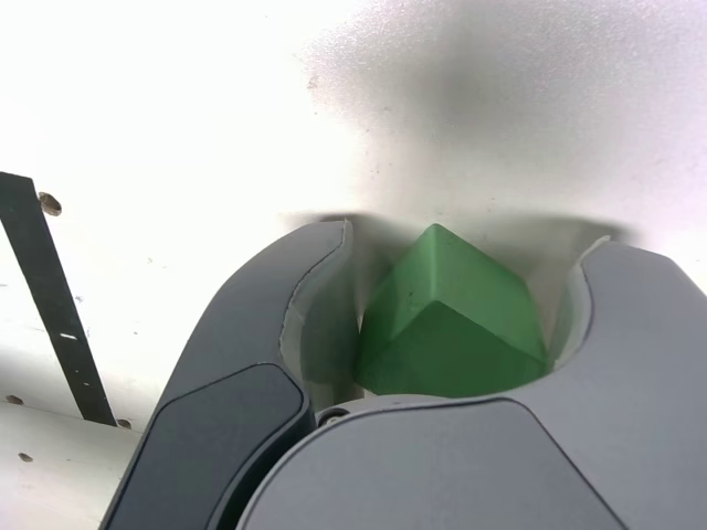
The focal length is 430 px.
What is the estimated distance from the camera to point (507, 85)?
111mm

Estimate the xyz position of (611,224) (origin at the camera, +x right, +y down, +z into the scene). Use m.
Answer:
(0.078, -0.012, 0.127)

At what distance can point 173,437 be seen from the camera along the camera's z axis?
6.6 cm

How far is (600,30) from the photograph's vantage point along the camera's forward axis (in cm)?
10.1

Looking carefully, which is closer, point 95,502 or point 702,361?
point 702,361

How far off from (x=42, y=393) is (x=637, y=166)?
0.287 m

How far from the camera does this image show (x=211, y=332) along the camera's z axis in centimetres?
8.4

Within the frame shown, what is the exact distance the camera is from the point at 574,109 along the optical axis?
0.366 feet

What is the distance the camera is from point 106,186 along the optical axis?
0.148m

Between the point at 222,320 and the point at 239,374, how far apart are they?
1.6 cm

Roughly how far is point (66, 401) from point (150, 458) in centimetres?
21.3

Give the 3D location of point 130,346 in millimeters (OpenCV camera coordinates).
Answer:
(-100, 37, 196)

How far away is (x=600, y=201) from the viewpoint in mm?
124

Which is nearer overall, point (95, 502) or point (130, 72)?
point (130, 72)

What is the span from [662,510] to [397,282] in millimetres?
88

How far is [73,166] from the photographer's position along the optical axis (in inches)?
5.75

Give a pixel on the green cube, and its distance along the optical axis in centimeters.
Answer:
(452,320), 10.6 centimeters
